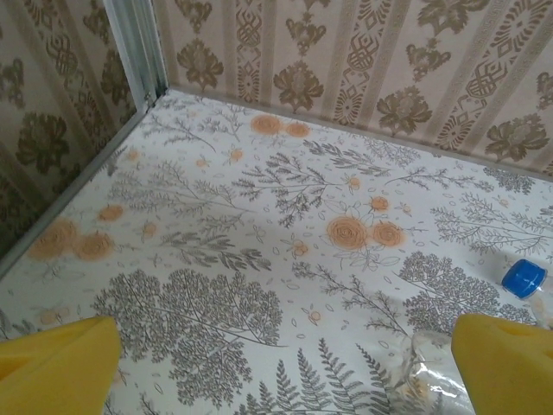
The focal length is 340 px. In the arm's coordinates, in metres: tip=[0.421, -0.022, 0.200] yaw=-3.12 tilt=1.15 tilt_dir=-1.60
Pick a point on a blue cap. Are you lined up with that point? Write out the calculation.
Blue cap: pixel (524, 278)
Going straight down, the gripper lands: below the image
Error right in the image ≈ 0.211 m
Error up in the image ≈ 0.094 m
Image right, in the arm's axes = (cos(yaw), sin(yaw)) = (cos(-3.12), sin(-3.12)) = (-1.000, -0.022)
Image up, in the arm's axes = (-sin(yaw), cos(yaw)) = (0.022, -1.000)
Move = error right * image right + error up * image up = 0.211 * (-1.000, -0.022) + 0.094 * (0.022, -1.000) = (-0.209, -0.099) m
Goal = tip + move = (0.421, -0.022) + (-0.209, -0.099) = (0.212, -0.121) m
Distance to move = sqrt((-0.209)^2 + (-0.099)^2) = 0.231 m
Lined up (within 0.02 m)? 0.231 >= 0.02, so no
